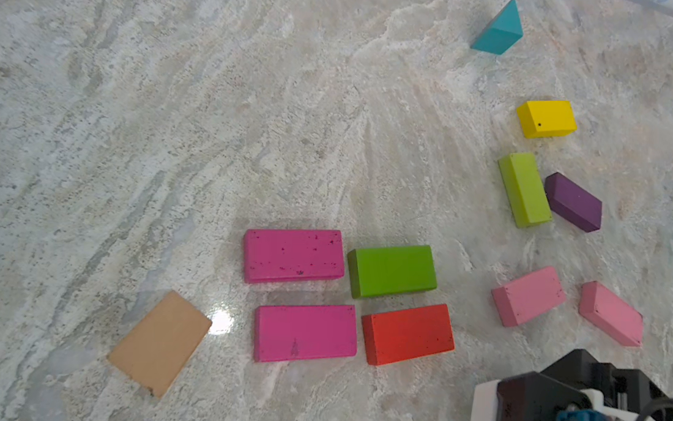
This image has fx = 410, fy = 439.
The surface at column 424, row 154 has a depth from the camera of 33.1cm.
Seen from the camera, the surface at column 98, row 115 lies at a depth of 24.8cm.
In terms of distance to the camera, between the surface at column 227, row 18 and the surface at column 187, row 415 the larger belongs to the surface at column 227, row 18.
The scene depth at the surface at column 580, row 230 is 37.8cm.
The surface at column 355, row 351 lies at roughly 25.0cm from the camera.
